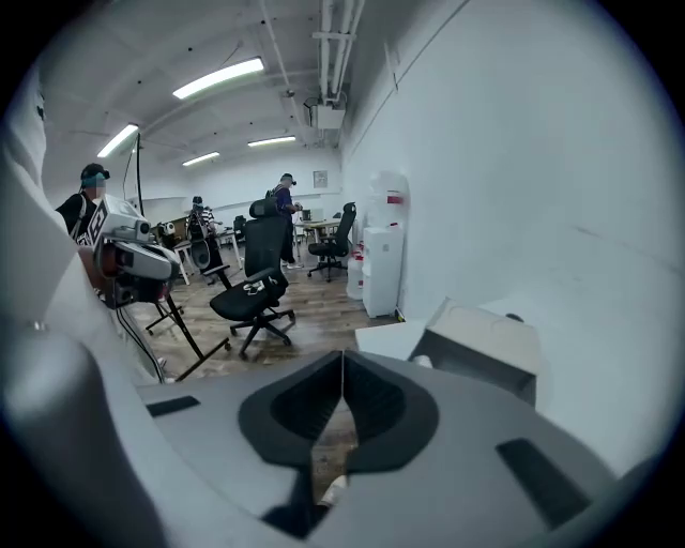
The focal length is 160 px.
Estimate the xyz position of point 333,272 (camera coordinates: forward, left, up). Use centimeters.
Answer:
(256.0, 16.9, -2.7)

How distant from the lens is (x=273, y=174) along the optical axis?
13.347ft

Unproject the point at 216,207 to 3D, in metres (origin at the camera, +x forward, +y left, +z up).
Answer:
(4.056, 3.929, 1.965)

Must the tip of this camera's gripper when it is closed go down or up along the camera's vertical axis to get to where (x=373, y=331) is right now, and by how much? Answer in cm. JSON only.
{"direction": "down", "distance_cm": 9.9}

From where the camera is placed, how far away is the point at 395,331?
383mm

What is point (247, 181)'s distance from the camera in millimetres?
3979

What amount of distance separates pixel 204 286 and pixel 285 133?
387.4 centimetres

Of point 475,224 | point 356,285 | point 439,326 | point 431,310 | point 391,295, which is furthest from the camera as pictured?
point 356,285

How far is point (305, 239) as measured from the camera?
4.545 meters

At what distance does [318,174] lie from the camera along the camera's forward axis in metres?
4.319

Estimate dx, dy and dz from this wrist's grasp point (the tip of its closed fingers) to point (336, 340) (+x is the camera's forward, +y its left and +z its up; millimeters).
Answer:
(1167, 54, -527)

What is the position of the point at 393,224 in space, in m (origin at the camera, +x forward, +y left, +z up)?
(1.255, -0.399, 0.377)

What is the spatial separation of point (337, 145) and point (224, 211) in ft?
13.015

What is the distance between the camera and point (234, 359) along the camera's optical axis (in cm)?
106.2

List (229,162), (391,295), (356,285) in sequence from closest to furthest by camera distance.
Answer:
(391,295), (356,285), (229,162)

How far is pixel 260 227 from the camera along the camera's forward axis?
1.277m

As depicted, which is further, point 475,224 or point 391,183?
point 391,183

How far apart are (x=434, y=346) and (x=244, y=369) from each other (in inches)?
51.20

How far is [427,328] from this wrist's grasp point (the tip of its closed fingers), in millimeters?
260

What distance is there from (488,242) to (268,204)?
4.843ft

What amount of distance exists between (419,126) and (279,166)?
4.478m

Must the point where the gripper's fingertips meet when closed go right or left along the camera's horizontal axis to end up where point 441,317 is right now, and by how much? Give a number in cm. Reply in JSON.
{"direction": "right", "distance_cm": 21.7}

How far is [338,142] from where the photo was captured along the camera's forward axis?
398.2 cm

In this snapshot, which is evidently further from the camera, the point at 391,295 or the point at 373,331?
the point at 391,295

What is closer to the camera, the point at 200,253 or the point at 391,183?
the point at 391,183

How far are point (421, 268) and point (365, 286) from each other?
62.1 cm

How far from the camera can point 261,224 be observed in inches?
50.23
